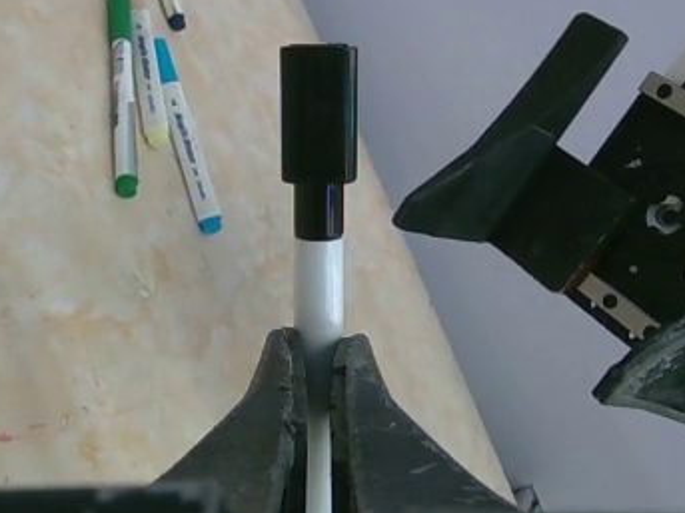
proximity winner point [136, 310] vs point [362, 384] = point [362, 384]
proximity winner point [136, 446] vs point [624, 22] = point [136, 446]
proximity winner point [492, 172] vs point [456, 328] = point [492, 172]
